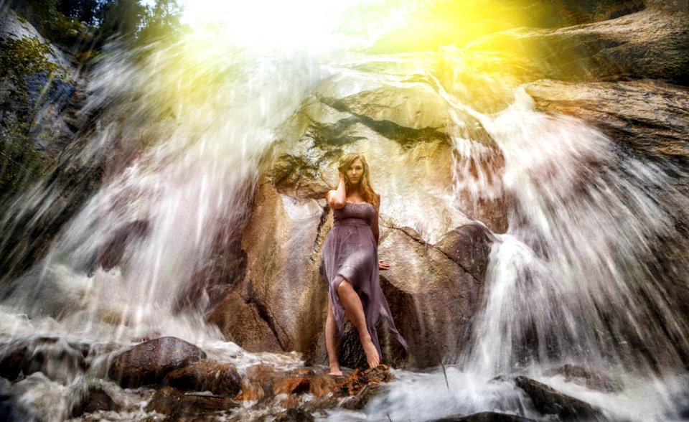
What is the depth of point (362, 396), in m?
3.329
